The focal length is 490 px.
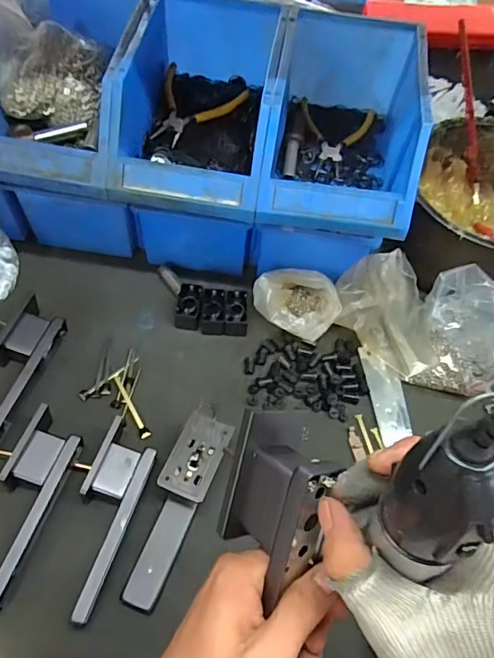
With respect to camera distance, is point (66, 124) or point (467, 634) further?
point (66, 124)

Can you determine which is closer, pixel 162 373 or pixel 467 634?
pixel 467 634

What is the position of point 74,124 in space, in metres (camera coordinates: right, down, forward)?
(-0.192, -0.228, 0.555)

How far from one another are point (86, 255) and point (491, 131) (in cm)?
58.9

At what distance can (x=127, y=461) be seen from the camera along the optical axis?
0.501 m

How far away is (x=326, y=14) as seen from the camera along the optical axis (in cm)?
57.4

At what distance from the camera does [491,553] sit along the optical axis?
0.209 m

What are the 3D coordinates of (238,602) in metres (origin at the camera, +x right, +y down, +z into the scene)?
(-0.004, 0.148, 0.264)

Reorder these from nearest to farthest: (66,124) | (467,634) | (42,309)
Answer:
(467,634), (66,124), (42,309)

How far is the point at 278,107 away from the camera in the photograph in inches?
18.57

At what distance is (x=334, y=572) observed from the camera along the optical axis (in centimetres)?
23.2

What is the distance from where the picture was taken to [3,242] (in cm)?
66.1

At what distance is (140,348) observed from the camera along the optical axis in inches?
24.22

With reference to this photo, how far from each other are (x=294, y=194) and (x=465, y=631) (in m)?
0.393

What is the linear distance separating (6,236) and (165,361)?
281 millimetres

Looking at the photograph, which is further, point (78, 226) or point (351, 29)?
point (78, 226)

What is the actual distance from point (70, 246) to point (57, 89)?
21.3 centimetres

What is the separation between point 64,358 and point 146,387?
0.355 ft

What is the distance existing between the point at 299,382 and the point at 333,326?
9.2cm

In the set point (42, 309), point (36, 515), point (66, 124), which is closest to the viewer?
point (36, 515)

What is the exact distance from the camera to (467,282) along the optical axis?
58.7 centimetres

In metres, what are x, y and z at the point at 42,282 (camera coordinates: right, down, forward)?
(-0.277, -0.063, 0.667)

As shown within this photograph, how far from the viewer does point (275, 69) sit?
49.8 cm
